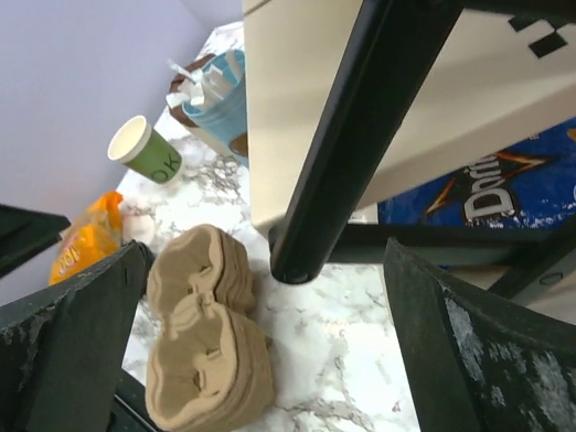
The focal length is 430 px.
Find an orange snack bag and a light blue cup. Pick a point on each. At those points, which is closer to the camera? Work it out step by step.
Orange snack bag: pixel (94, 237), depth ≈ 68.2 cm
Light blue cup: pixel (224, 121), depth ≈ 50.9 cm
Compare the depths: 50.9 < 68.2
Closer to the camera: light blue cup
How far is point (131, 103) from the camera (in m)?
0.931
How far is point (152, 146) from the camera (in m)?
0.706
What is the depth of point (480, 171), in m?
0.353
